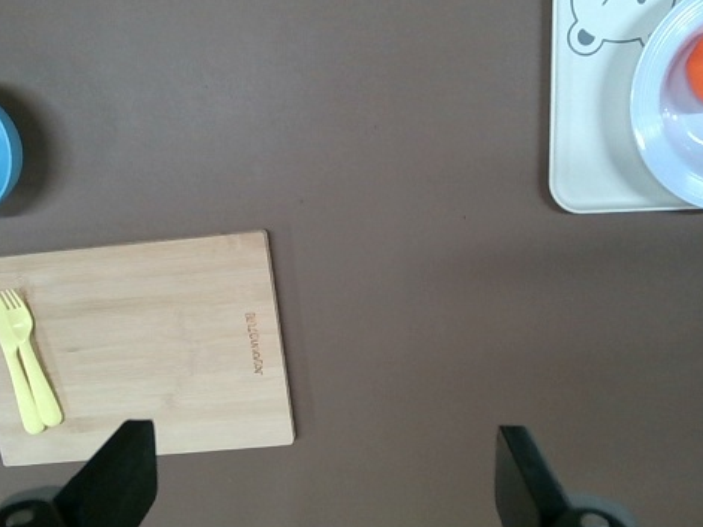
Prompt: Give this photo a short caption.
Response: Tabletop with kitchen items

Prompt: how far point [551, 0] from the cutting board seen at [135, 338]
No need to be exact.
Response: 542 millimetres.

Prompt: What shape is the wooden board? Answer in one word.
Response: Rectangular

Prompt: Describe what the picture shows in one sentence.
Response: A robot's gripper hangs over a grey-brown surface with a light wooden board holding a yellow fork and another yellow utensil, a blue item at the left edge, and a white tray with a clear dish and something orange at the top right.

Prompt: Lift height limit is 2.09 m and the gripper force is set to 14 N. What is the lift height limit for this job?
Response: The lift height limit is 2.09 m.

